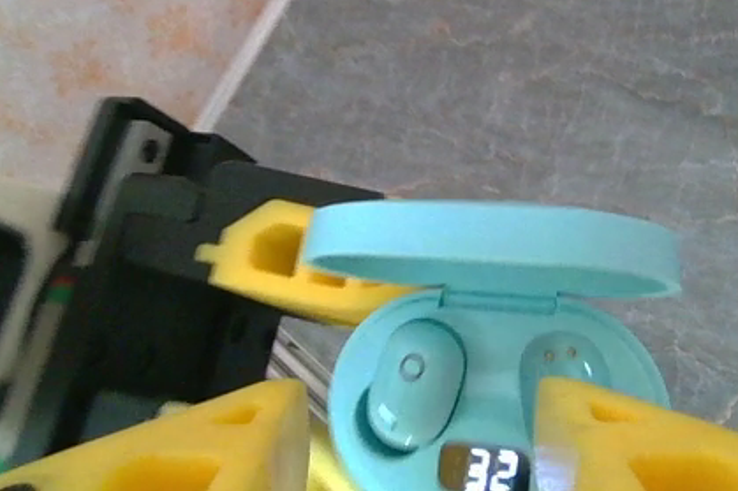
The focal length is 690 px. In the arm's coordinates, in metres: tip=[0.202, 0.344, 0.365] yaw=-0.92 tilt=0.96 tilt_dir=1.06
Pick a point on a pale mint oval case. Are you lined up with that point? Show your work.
Pale mint oval case: at (434, 386)
Where the gripper would land if lowered straight down: (501, 414)
Error right in the picture ≈ -0.009 m
Error up in the picture ≈ 0.004 m
Picture right, in the arm's axes = (cos(yaw), sin(yaw)) = (cos(-0.92), sin(-0.92)) = (0.606, -0.796)
Picture up, in the arm's axes = (-sin(yaw), cos(yaw)) = (0.796, 0.606)
Move = error right × picture right + error up × picture up = -0.009 × (0.606, -0.796) + 0.004 × (0.796, 0.606) = (-0.002, 0.010) m
Target = tip + move = (0.202, 0.344) + (-0.002, 0.010) = (0.200, 0.354) m
Distance to move = √((-0.002)² + 0.010²) = 0.010 m
Lined up (within 0.02 m)? 0.010 < 0.02, so yes
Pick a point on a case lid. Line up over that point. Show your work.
Case lid: at (460, 245)
Where the gripper would land if lowered straight down: (501, 414)
Error right in the picture ≈ 0.010 m (measured in the arm's xy plane; from this camera angle, the point appears left of the landing spot)
Error up in the picture ≈ 0.020 m
Picture right, in the arm's axes = (cos(yaw), sin(yaw)) = (cos(-0.92), sin(-0.92)) = (0.606, -0.796)
Picture up, in the arm's axes = (-sin(yaw), cos(yaw)) = (0.796, 0.606)
Move = error right × picture right + error up × picture up = 0.010 × (0.606, -0.796) + 0.020 × (0.796, 0.606) = (0.022, 0.004) m
Target = tip + move = (0.202, 0.344) + (0.022, 0.004) = (0.224, 0.348) m
Distance to move = √(0.022² + 0.004²) = 0.022 m
Already lined up (within 0.02 m)? 0.022 ≥ 0.02, so no
